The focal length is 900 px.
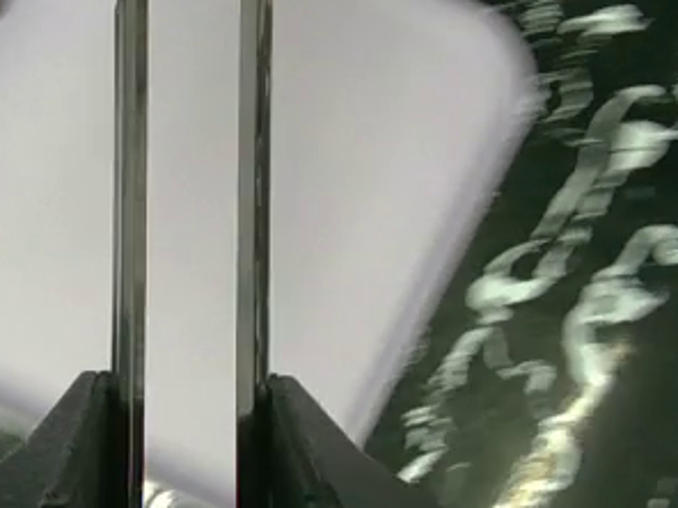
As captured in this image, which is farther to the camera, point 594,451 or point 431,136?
point 594,451

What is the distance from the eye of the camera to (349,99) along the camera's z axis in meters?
0.352

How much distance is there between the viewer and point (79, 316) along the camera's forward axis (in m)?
0.355

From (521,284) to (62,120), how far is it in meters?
0.193

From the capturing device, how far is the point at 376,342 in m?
0.365

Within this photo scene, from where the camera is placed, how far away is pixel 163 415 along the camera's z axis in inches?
14.28

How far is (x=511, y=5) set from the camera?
1.164 ft

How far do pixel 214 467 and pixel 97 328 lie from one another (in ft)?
0.248

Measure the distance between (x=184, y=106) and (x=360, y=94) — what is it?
0.068 m

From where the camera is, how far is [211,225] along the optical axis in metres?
0.354

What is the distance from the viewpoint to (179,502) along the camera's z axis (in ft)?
1.211

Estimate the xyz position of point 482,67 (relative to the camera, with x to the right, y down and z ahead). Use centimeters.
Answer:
(5.3, -7.1, 35.4)

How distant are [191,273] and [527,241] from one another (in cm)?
13.3

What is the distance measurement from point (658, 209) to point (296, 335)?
0.486ft

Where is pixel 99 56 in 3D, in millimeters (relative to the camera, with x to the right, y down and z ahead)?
(-93, -77, 343)

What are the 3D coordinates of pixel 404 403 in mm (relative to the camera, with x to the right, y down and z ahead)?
(26, 61, 372)

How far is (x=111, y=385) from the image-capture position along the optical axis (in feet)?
0.447

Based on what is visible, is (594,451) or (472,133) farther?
(594,451)

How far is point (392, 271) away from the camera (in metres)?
0.362

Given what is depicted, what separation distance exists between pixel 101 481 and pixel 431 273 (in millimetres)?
262

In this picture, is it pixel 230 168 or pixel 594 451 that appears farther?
pixel 594 451
